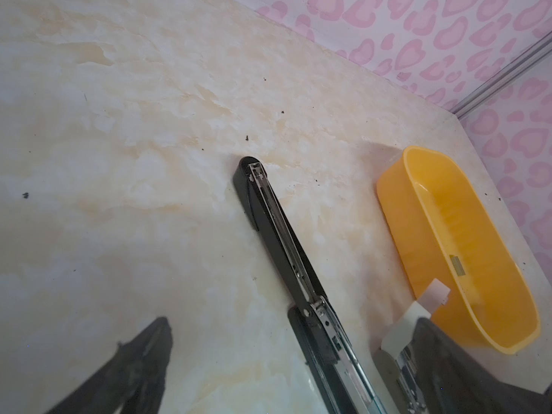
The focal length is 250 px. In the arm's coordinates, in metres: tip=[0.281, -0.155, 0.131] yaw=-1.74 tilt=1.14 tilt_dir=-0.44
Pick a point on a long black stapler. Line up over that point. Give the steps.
Long black stapler: pixel (281, 231)
Where the gripper would land: (200, 355)
Offset right in the picture ≈ 0.049 m
Offset up in the picture ≈ 0.089 m
Picture right, in the arm's axes = (cos(yaw), sin(yaw)) = (cos(-1.74), sin(-1.74)) = (-0.168, -0.986)
Picture up, in the arm's axes = (-sin(yaw), cos(yaw)) = (0.986, -0.168)
Move = offset right × picture right + offset up × picture up = 0.049 × (-0.168, -0.986) + 0.089 × (0.986, -0.168) = (0.080, -0.063) m
Target = tip + move = (0.281, -0.155) + (0.080, -0.063) = (0.361, -0.218) m
Distance to move = √(0.080² + (-0.063)²) = 0.102 m
Already lined up (within 0.02 m)? 0.102 ≥ 0.02, so no
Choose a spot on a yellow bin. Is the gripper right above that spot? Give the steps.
Yellow bin: pixel (392, 200)
Where the gripper would land: (200, 355)
Offset right in the picture ≈ 0.219 m
Offset up in the picture ≈ 0.169 m
Picture right, in the arm's axes = (cos(yaw), sin(yaw)) = (cos(-1.74), sin(-1.74)) = (-0.168, -0.986)
Picture up, in the arm's axes = (-sin(yaw), cos(yaw)) = (0.986, -0.168)
Move = offset right × picture right + offset up × picture up = 0.219 × (-0.168, -0.986) + 0.169 × (0.986, -0.168) = (0.130, -0.244) m
Target = tip + move = (0.281, -0.155) + (0.130, -0.244) = (0.411, -0.399) m
Distance to move = √(0.130² + (-0.244)²) = 0.276 m
Lined up (within 0.02 m)? 0.276 ≥ 0.02, so no
